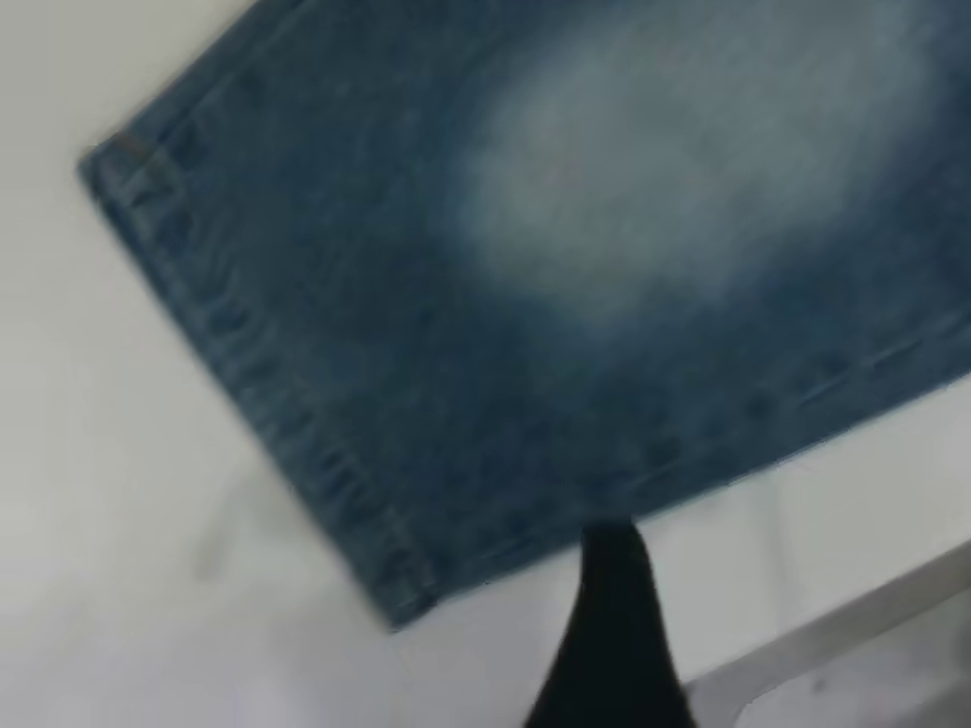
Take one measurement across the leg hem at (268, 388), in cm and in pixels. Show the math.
Actual span ≈ 17.8 cm
Edge pixels: (104, 142), (421, 616)
Span in pixels = √((421 - 104)² + (616 - 142)²) = 570 px
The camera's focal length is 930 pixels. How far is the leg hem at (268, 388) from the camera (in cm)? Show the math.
Depth = focal length × actual span / span in pixels = 930 × 17.8 / 570 = 29.0 cm
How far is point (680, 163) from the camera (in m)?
0.30
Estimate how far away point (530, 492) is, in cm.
30.3
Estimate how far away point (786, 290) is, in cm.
30.3
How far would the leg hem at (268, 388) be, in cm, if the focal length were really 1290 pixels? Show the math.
Depth = focal length × actual span / span in pixels = 1290 × 17.8 / 570 = 40.3 cm
